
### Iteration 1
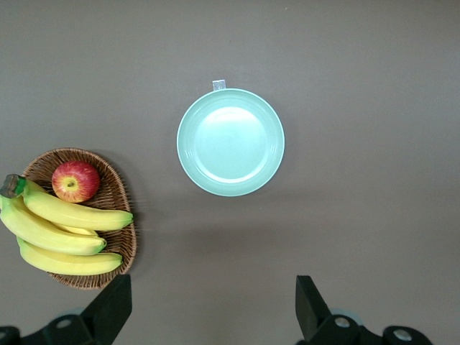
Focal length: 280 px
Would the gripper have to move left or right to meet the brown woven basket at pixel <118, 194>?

left


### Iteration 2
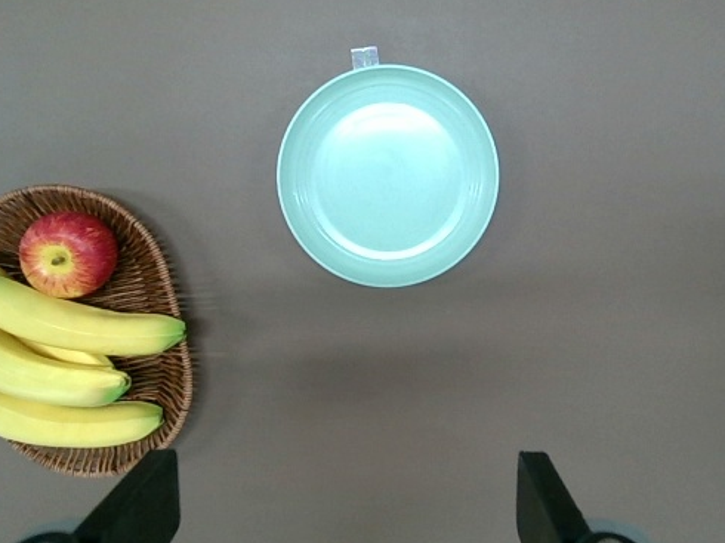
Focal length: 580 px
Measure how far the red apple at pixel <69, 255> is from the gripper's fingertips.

40.8cm

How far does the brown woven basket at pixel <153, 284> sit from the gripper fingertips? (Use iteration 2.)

42.1cm

